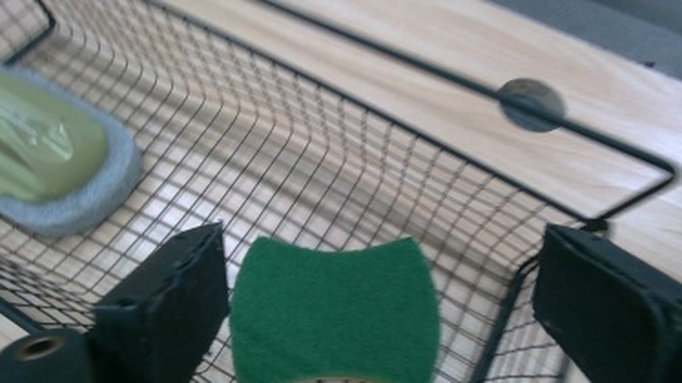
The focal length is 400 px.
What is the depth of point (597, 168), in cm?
26.4
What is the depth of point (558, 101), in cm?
28.7
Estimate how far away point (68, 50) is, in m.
0.286
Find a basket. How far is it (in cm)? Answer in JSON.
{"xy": [276, 159], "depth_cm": 25.4}
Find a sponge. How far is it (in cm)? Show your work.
Position in the image: (336, 314)
Opposite edges: (334, 252), (334, 378)
Span in the image = 378 - 252 = 126 px
Real span ≈ 6.4 cm
Distance from the camera = focal length * real span / span in the image = 400 * 6.4 / 126 = 20.3 cm
